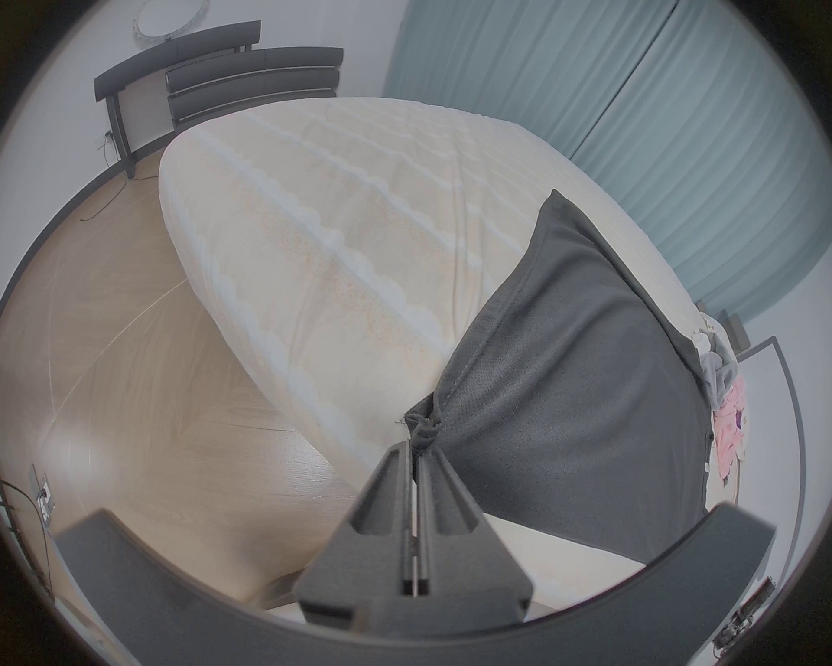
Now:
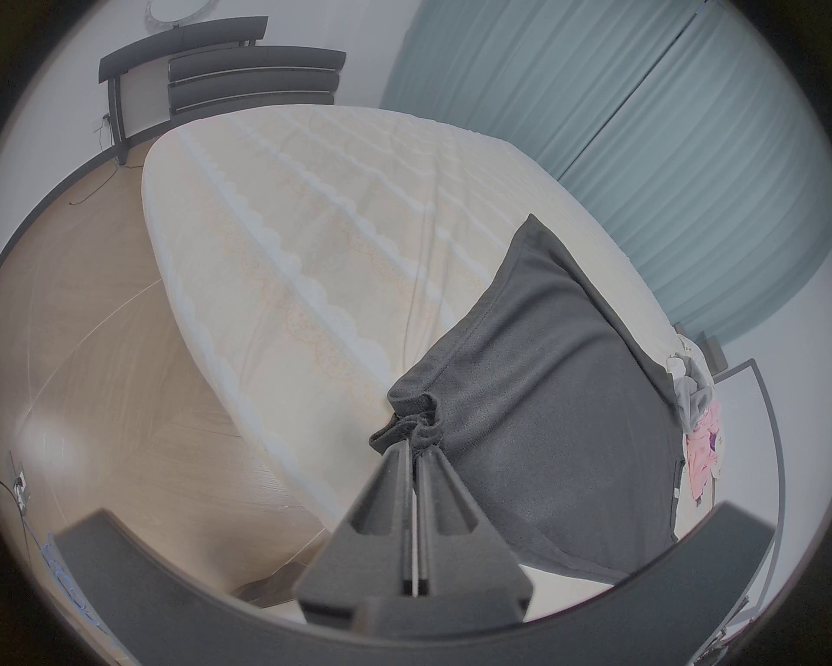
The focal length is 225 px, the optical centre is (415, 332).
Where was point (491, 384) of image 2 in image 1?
[538, 347]
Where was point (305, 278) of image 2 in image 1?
[349, 250]
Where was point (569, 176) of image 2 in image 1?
[579, 157]
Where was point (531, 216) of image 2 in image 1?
[554, 191]
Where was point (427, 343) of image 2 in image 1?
[475, 309]
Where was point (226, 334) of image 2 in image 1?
[272, 307]
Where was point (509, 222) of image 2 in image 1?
[532, 198]
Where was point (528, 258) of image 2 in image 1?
[557, 229]
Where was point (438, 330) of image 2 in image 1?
[483, 297]
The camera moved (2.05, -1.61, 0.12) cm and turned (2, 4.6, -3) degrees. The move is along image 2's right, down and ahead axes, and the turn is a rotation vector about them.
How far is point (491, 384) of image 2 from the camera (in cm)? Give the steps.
Match in image 1: (538, 347)
Lens distortion: too large to triangulate
Estimated depth ≈ 15.0 cm
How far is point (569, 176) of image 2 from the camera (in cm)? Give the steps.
Match in image 1: (579, 157)
Lens distortion: too large to triangulate
Estimated depth ≈ 104.8 cm
